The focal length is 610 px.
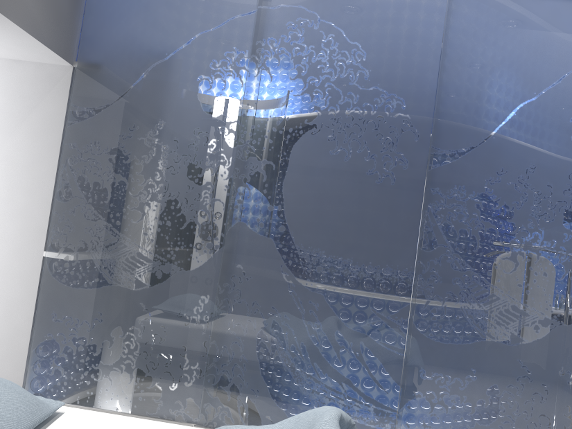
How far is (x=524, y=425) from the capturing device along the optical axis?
327cm

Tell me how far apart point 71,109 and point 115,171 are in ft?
1.50

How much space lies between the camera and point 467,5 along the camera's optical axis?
11.1ft

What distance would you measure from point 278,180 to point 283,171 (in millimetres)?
58

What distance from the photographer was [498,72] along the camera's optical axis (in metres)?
3.36

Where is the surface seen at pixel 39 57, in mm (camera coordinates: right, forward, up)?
(-1409, 3506, 901)

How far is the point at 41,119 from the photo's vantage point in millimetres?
3621

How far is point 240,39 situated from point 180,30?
14.2 inches

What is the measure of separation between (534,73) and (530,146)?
0.40 metres

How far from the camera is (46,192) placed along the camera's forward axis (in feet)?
11.8

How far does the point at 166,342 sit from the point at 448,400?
157cm

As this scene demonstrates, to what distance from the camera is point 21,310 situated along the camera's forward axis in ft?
11.7

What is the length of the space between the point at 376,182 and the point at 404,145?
0.26m

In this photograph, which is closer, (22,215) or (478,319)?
(478,319)

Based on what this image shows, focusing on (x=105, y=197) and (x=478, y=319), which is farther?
(x=105, y=197)

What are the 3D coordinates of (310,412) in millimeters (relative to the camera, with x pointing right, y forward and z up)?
(87, 2231, -713)

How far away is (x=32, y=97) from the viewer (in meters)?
3.63

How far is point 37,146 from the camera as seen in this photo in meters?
3.61

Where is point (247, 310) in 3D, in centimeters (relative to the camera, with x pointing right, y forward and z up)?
(-22, 343, -53)

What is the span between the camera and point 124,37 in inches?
141
